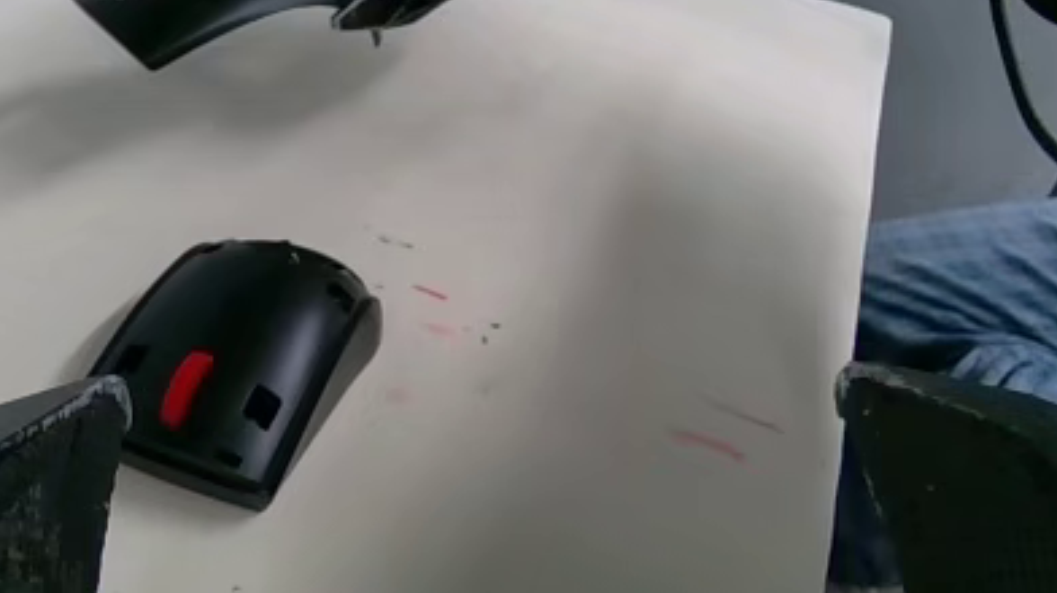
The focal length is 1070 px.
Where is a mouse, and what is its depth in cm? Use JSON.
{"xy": [252, 335], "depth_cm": 26.7}
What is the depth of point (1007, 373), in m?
0.840
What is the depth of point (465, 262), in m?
0.360
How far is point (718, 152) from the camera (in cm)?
46.4
